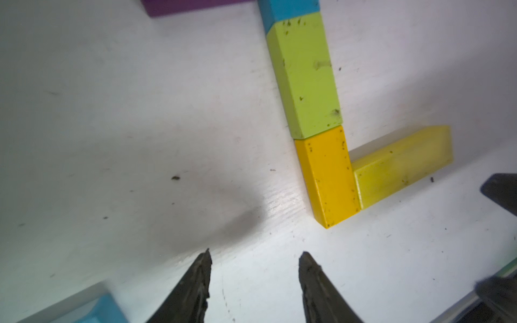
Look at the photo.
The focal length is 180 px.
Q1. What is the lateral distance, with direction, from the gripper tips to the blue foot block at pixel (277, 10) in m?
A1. 0.011 m to the right

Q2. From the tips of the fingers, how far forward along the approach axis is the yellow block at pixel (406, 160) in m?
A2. 0.051 m

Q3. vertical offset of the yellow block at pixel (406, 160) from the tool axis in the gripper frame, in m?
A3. 0.029 m up

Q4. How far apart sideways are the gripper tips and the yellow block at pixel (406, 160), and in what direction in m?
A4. 0.107 m to the right

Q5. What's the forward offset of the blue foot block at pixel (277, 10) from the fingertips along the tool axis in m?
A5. 0.055 m

